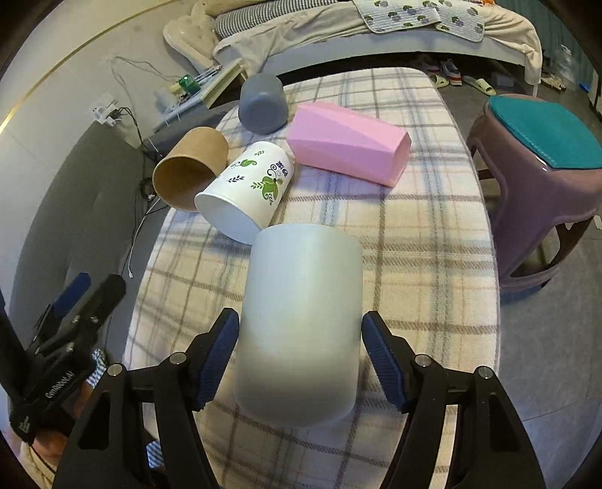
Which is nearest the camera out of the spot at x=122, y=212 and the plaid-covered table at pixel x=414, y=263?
plaid-covered table at pixel x=414, y=263
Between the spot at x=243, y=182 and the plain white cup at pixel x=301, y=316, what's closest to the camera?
plain white cup at pixel x=301, y=316
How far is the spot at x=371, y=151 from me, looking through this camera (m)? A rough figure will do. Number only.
0.16
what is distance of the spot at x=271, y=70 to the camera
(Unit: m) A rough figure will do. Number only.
1.06
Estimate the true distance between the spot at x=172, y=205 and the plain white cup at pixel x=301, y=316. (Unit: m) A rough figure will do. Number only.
0.25
